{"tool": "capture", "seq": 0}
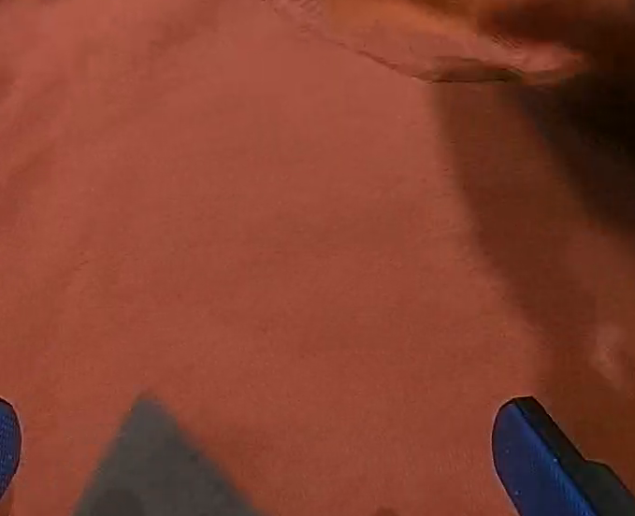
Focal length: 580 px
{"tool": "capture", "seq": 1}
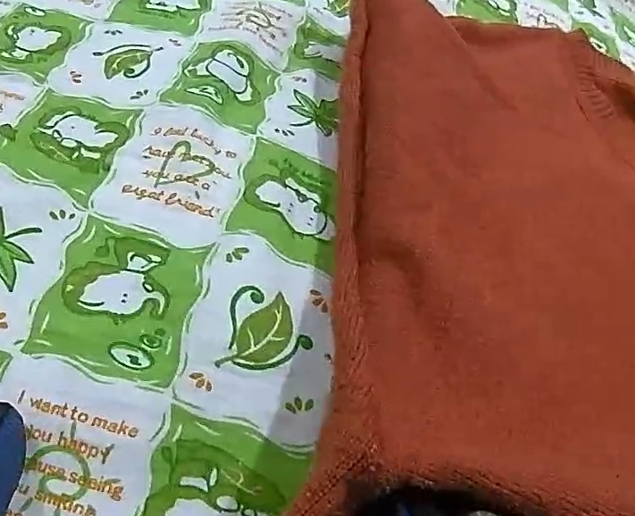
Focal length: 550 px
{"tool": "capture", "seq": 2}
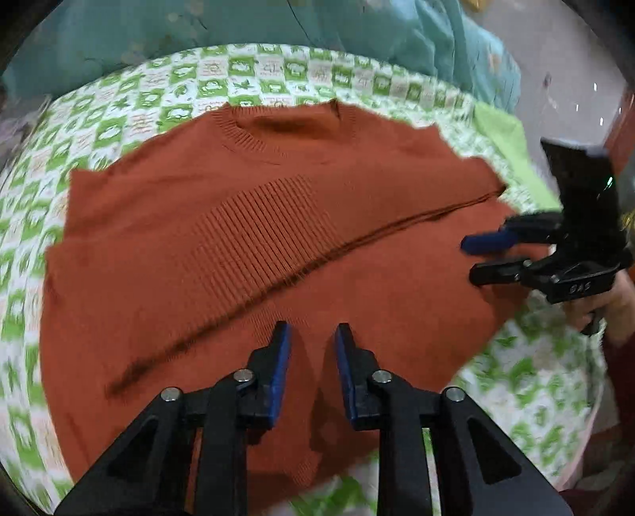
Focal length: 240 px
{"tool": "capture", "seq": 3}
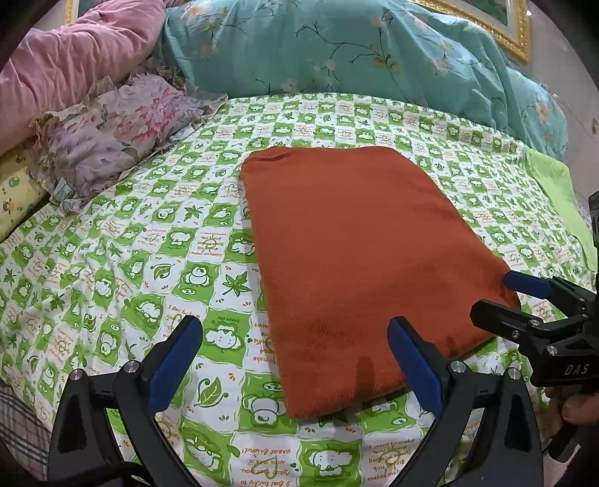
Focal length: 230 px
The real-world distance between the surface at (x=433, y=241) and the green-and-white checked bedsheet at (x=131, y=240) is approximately 13.0 in.
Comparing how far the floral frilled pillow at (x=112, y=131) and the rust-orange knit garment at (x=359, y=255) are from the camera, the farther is the floral frilled pillow.
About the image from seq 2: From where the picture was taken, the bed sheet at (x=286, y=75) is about 10.6 in away.
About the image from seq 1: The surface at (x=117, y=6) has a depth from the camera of 8.3 in.
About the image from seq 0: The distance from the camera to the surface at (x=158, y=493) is 5.4 in.
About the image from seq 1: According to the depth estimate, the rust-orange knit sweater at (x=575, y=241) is 6.4 in from the camera.
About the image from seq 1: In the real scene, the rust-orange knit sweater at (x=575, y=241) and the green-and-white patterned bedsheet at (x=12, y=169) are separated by 6.9 in, point to point.
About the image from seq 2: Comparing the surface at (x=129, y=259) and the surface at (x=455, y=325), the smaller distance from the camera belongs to the surface at (x=129, y=259).
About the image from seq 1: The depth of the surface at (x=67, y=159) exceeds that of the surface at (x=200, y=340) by 0.9 in.
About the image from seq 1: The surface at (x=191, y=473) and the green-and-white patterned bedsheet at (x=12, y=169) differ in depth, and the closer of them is the surface at (x=191, y=473).
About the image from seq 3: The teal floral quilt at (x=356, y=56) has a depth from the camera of 14.7 in.
